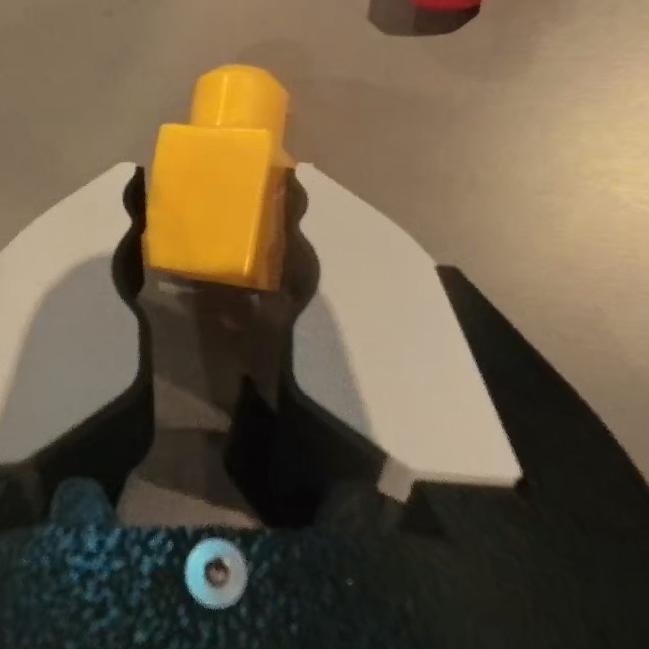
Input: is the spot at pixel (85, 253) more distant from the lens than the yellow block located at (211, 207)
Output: nope
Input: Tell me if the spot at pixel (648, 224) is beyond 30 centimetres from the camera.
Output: nope
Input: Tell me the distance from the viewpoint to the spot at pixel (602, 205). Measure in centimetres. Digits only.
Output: 14.5
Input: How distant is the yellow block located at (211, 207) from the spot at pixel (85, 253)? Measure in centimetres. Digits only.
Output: 4.2
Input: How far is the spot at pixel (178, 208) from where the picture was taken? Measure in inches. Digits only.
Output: 4.9
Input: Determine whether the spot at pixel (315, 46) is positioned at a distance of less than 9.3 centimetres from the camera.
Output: nope
